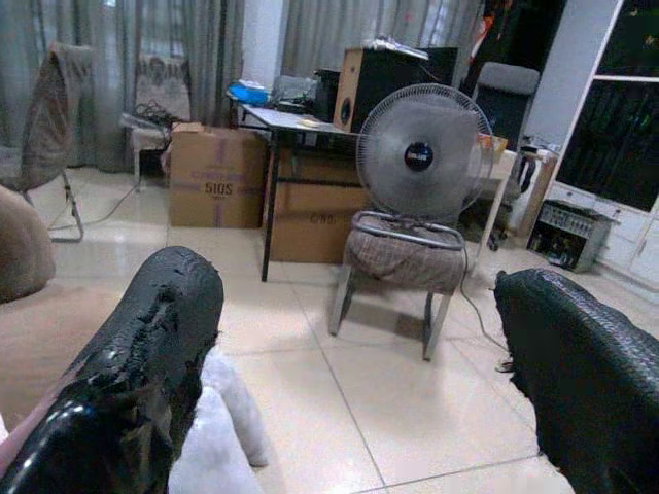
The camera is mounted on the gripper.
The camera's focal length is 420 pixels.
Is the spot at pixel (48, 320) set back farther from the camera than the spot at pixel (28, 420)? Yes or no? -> Yes.
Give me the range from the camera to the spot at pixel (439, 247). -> The camera is 1.39 m from the spot at pixel (439, 247).
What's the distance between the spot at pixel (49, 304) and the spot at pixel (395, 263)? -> Around 0.94 m.
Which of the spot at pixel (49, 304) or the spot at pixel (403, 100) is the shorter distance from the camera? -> Closer: the spot at pixel (49, 304)
